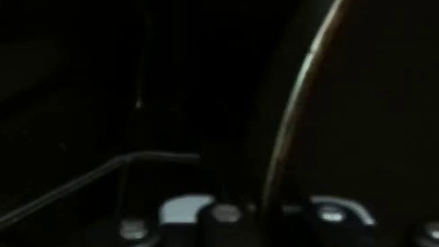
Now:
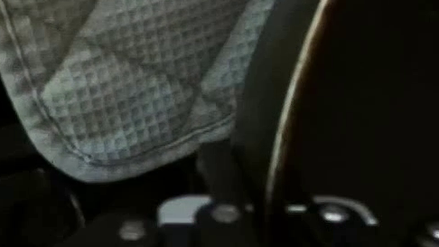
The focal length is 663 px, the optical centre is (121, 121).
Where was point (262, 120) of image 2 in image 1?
moved
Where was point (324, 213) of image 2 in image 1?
on the gripper
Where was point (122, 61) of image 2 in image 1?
out of view
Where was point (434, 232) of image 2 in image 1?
on the gripper
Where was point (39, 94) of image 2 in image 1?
out of view
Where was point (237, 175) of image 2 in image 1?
on the gripper
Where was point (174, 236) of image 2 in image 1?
on the gripper
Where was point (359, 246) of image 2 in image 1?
on the gripper
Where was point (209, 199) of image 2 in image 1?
on the gripper
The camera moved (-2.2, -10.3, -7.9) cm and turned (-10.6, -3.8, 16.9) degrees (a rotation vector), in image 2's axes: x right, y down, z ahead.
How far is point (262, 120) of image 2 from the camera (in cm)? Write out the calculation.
In image 1: it moved, so can't triangulate
Depth by eye ≈ 14.5 cm
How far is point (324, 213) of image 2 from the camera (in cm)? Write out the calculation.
In image 1: it moves with the camera, so can't triangulate
Depth by eye ≈ 12.8 cm
